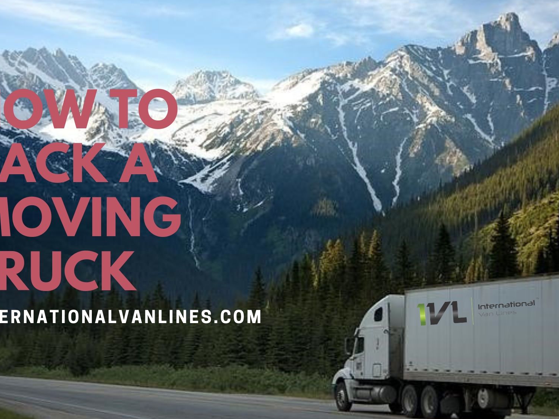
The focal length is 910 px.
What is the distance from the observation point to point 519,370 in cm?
2831

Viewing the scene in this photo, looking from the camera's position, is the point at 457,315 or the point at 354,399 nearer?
the point at 457,315

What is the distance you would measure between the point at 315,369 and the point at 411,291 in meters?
45.3

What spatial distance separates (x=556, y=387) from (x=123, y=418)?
1462 centimetres

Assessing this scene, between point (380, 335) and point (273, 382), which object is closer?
point (380, 335)

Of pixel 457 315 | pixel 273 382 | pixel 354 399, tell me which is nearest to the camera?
pixel 457 315

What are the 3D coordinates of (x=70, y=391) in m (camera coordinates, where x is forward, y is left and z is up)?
(54.42, 12.51, -10.95)

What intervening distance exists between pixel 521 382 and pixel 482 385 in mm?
2549

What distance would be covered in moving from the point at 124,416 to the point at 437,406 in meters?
11.2

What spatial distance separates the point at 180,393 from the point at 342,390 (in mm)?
18325

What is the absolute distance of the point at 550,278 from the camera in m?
27.2

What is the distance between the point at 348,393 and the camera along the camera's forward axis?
37484mm

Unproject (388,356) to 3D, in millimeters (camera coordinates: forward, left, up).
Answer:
(35529, -4230, -5745)

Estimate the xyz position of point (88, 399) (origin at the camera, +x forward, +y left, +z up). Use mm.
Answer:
(45177, 9511, -9459)

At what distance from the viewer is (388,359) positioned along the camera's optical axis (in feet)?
117

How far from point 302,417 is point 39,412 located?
11410 millimetres

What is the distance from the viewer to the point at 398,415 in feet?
115

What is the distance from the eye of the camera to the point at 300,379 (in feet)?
211

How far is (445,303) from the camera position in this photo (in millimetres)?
32201

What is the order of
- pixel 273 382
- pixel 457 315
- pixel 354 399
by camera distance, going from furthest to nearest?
pixel 273 382 → pixel 354 399 → pixel 457 315

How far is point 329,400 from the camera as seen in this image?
4818 cm

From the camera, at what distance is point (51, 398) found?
46301mm
